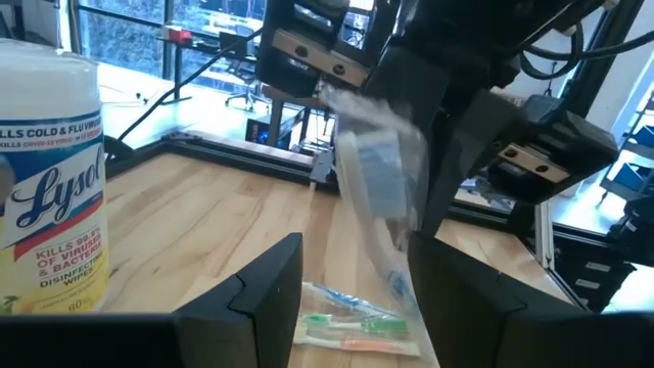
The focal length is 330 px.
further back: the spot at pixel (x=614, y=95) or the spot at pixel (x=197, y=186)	The spot at pixel (x=614, y=95)
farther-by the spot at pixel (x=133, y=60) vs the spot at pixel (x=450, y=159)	172in
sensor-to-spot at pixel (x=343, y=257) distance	18in
